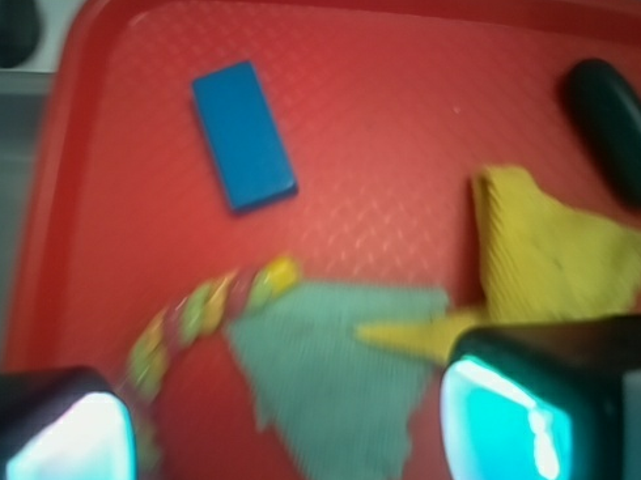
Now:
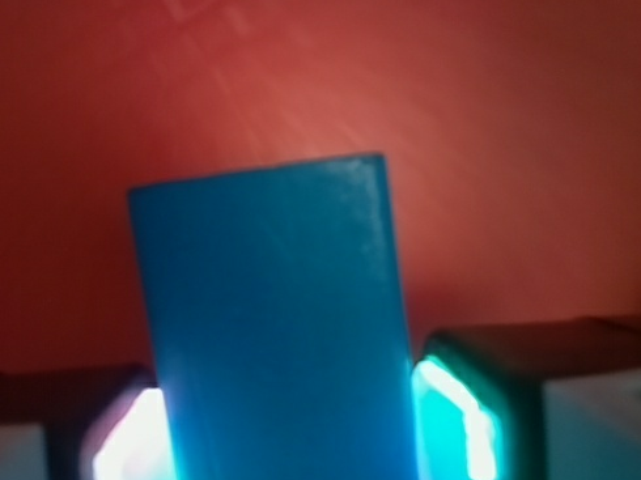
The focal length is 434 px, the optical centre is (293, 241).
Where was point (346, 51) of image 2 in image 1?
[291, 101]
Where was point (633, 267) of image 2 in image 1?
[459, 177]
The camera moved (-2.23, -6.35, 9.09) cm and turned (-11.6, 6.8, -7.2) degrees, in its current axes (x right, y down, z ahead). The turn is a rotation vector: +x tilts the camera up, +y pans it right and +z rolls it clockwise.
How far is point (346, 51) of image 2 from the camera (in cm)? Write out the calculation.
Match in image 1: (291, 101)
Lens distortion: small
Without the rotation = (291, 101) rotated by (11.6, -6.8, 7.2) degrees = (262, -8)
Shift in x = 262 - 346 = -84 px
Pixels from centre = 262 - 293 = -31 px
Depth = (focal length * move right - pixels from centre * move ahead) / shift = (434 * (-2.23) - (-31) * 9.09) / (-84) = (-967.82 - (-281.79)) / (-84) = -686.03 / (-84) = 8.2 cm
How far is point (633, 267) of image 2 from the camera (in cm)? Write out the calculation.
Match in image 1: (459, 177)
Lens distortion: too large to triangulate
Depth by eye ≈ 9.4 cm
